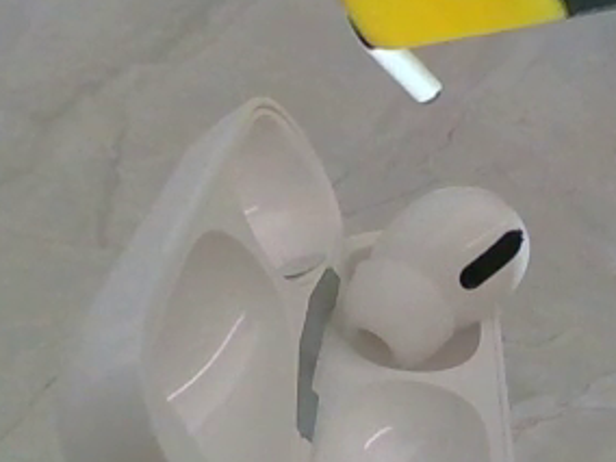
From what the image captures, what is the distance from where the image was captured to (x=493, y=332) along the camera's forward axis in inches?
3.54

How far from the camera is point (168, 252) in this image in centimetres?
6.9

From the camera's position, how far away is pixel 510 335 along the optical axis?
0.34m

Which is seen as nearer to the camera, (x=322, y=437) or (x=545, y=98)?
(x=322, y=437)

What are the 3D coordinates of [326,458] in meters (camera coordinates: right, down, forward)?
(0.002, 0.020, 0.075)

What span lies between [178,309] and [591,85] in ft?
1.53

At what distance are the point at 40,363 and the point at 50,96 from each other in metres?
0.13

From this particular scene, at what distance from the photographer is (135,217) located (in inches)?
13.15

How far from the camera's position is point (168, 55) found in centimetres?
40.7

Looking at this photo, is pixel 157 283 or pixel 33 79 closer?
pixel 157 283

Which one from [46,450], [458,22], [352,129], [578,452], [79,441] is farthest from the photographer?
[352,129]

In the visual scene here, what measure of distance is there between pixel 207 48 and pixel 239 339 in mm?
358

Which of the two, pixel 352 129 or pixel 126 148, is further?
pixel 352 129

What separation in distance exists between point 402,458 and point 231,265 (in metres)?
0.02

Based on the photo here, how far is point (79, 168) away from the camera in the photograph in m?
0.34

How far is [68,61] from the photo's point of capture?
1.267 ft

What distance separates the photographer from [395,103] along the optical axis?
429 mm

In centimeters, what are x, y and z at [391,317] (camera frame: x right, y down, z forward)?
(0.9, 0.9, 8.7)

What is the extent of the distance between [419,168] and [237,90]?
0.305ft

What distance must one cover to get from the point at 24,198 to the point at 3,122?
0.138ft

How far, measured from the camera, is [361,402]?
81 mm

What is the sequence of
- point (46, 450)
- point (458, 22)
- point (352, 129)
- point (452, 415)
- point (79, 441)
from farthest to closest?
point (352, 129), point (46, 450), point (458, 22), point (452, 415), point (79, 441)

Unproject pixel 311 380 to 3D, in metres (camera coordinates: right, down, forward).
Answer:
(0.000, 0.014, 0.082)
